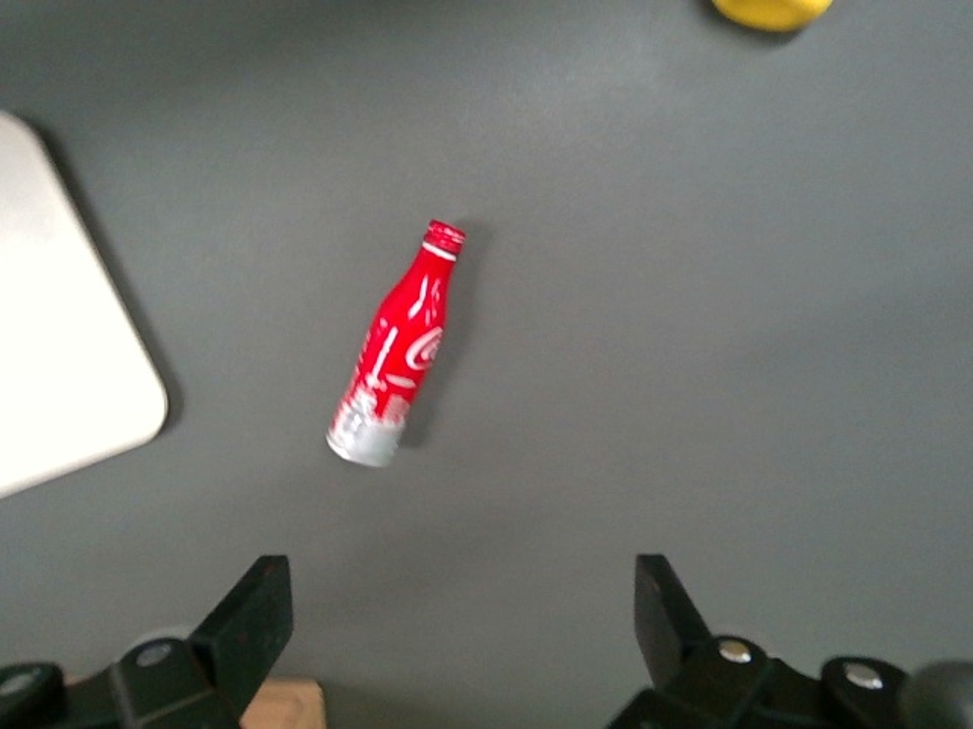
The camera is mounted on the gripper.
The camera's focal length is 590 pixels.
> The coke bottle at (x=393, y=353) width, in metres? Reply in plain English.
A gripper closing on the coke bottle at (x=393, y=353) needs an opening of about 0.051 m.
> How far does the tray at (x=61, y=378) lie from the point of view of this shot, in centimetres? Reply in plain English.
The z-distance from the camera to the tray at (x=61, y=378) is 46.4 cm.
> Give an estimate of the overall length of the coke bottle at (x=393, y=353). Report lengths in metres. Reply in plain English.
Taking its longest dimension, the coke bottle at (x=393, y=353) measures about 0.186 m.
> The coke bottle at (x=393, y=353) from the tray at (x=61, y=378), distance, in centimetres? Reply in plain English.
The coke bottle at (x=393, y=353) and the tray at (x=61, y=378) sit about 28.1 cm from each other.
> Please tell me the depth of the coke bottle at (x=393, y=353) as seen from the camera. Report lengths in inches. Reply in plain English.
The coke bottle at (x=393, y=353) has a depth from the camera of 16.2 in.
